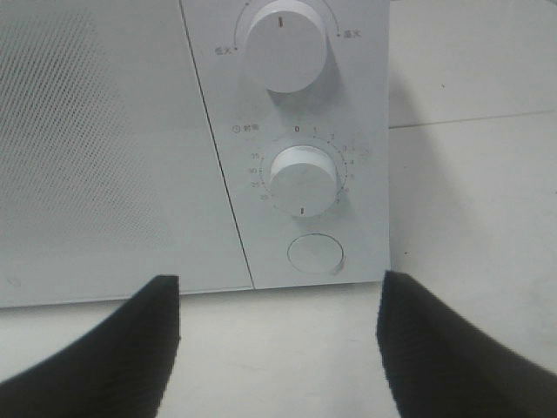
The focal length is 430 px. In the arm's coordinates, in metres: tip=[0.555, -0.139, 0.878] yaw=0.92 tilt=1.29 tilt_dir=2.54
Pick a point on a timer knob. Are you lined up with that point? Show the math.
Timer knob: pixel (302, 179)
Where the gripper would land if lowered straight down: below the image
Gap right in the image ~ 0.009 m
Gap up in the image ~ 0.109 m
Image right, in the arm's axes = (cos(yaw), sin(yaw)) = (cos(0.92), sin(0.92)) = (0.606, 0.796)
Image up, in the arm's axes = (-sin(yaw), cos(yaw)) = (-0.796, 0.606)
Move = gap right * image right + gap up * image up = 0.009 * (0.606, 0.796) + 0.109 * (-0.796, 0.606) = (-0.081, 0.073) m
New position = tip + move = (0.555, -0.139) + (-0.081, 0.073) = (0.474, -0.066) m
Length of the move = sqrt((-0.081)**2 + 0.073**2) = 0.109 m
Lined up (within 0.02 m)? 0.109 >= 0.02, so no
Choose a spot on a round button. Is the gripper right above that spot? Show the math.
Round button: pixel (314, 254)
Where the gripper would land if lowered straight down: below the image
Gap right in the image ~ 0.012 m
Gap up in the image ~ 0.123 m
Image right, in the arm's axes = (cos(yaw), sin(yaw)) = (cos(0.92), sin(0.92)) = (0.606, 0.796)
Image up, in the arm's axes = (-sin(yaw), cos(yaw)) = (-0.796, 0.606)
Move = gap right * image right + gap up * image up = 0.012 * (0.606, 0.796) + 0.123 * (-0.796, 0.606) = (-0.091, 0.084) m
New position = tip + move = (0.555, -0.139) + (-0.091, 0.084) = (0.464, -0.055) m
Length of the move = sqrt((-0.091)**2 + 0.084**2) = 0.124 m
Lined up (within 0.02 m)? 0.124 >= 0.02, so no
